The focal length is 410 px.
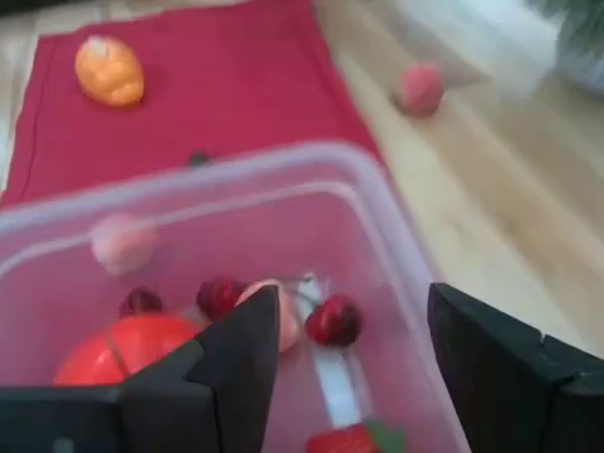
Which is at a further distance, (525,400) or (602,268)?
(602,268)

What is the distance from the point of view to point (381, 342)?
6.42 inches

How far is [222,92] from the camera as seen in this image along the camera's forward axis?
306mm

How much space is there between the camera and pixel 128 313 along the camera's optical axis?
0.190 m

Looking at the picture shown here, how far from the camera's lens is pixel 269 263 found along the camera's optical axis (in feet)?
0.659

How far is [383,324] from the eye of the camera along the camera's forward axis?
15.6 centimetres

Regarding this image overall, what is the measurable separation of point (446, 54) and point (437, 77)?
0.065 meters

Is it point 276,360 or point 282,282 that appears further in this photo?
point 282,282

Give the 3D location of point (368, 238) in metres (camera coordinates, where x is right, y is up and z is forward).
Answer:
(0.025, -0.005, 0.153)

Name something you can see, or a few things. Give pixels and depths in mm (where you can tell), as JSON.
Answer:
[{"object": "big red tomato", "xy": [118, 355], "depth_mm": 138}, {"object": "clear tupperware", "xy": [327, 176]}]

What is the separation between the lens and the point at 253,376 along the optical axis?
7.7 cm

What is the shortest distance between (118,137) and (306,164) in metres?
0.177

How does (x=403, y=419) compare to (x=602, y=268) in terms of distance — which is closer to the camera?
(x=403, y=419)

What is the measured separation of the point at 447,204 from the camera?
23.3 centimetres

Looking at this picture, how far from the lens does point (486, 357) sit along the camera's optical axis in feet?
0.244

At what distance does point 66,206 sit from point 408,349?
141 mm

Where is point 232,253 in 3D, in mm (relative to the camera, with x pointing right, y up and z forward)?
(-33, -13, 193)

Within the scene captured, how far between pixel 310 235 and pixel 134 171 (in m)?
0.138
